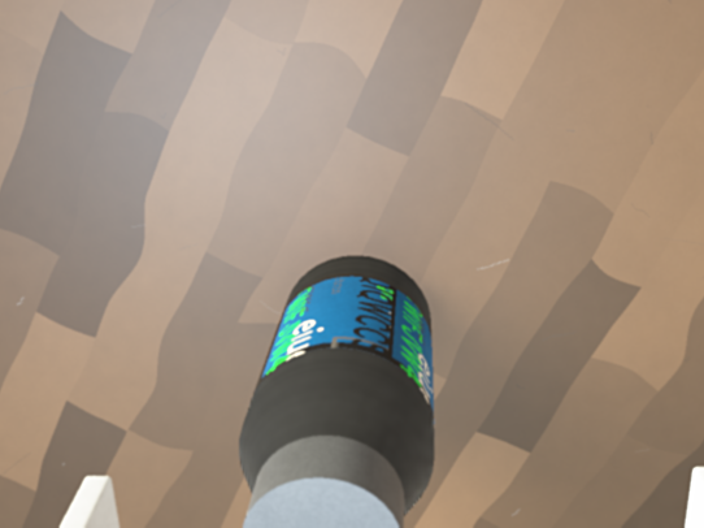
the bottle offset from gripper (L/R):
1 centimeter left
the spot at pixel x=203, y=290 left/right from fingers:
6 centimeters left
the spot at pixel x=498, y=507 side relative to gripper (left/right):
Right
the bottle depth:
17 centimeters
